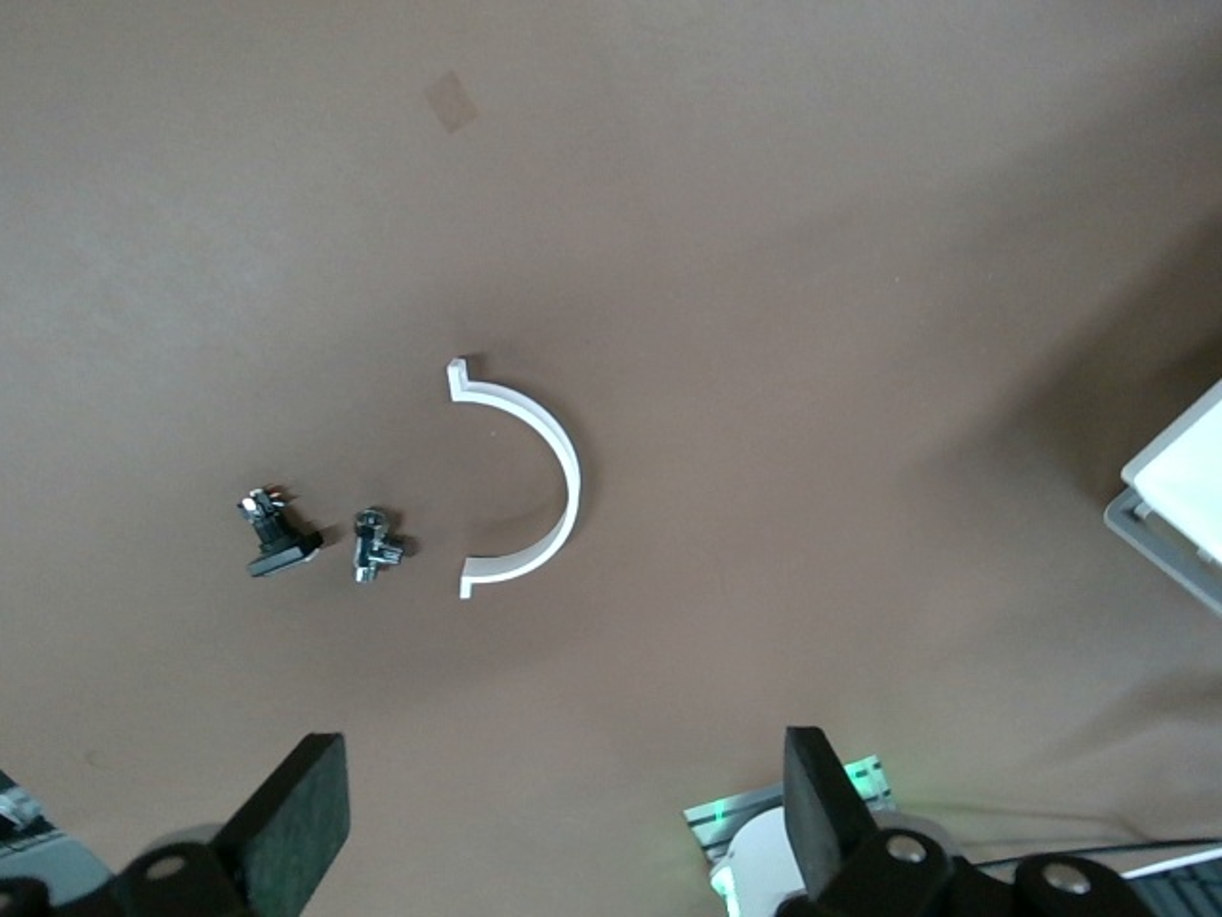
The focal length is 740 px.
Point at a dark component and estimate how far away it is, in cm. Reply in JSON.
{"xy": [287, 545], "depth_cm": 58.3}
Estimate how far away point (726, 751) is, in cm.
68.5
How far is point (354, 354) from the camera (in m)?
0.532
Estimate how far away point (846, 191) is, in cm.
47.9
